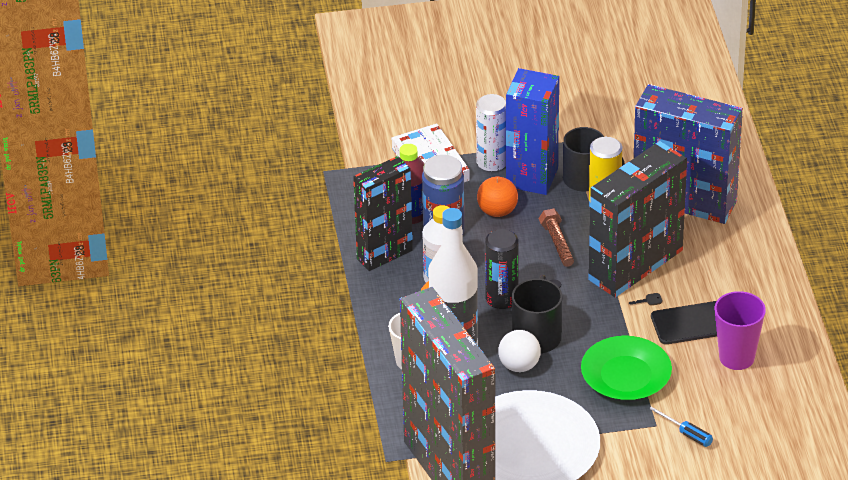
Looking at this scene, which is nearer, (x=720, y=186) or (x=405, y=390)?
(x=405, y=390)

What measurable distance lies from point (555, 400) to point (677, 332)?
25.3 centimetres

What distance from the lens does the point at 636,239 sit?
5335 millimetres

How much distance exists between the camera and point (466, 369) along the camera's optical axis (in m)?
4.827

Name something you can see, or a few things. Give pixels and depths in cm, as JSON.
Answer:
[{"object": "jar", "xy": [442, 185], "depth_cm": 539.4}, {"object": "plate", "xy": [543, 437], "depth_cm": 514.6}]

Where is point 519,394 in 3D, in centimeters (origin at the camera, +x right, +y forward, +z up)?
(15.0, 520.2, -24.2)

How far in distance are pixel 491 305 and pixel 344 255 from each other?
273mm

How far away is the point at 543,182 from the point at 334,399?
106.7 cm

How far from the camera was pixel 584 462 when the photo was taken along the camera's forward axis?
5.093 m

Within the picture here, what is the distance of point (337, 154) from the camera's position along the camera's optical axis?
275.32 inches

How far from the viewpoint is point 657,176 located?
5.290m

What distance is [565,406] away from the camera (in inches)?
204.04

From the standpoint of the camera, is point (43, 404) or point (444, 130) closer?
point (444, 130)

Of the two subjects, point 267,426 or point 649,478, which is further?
point 267,426

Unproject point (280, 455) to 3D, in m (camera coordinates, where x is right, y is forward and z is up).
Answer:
(-0.275, 6.352, -0.413)

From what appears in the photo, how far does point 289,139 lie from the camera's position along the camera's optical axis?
703.1cm

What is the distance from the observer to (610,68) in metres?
5.808

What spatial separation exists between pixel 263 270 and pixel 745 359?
1718mm
